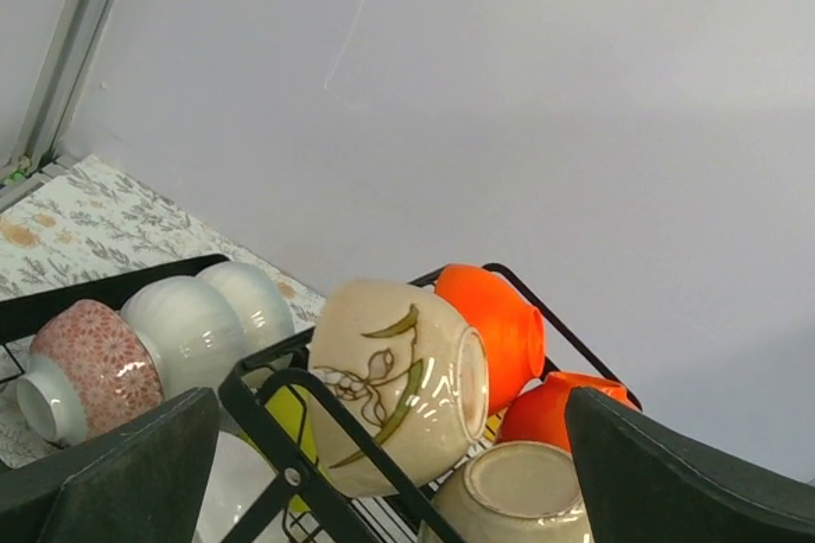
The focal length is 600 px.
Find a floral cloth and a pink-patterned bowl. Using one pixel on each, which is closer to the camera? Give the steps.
Floral cloth: pixel (95, 227), depth ≈ 63.0 cm
Pink-patterned bowl: pixel (87, 387), depth ≈ 38.1 cm
Depths: 38.1 < 63.0
Answer: pink-patterned bowl
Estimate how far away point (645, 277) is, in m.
0.757
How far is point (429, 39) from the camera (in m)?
0.611
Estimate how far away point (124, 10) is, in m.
0.613
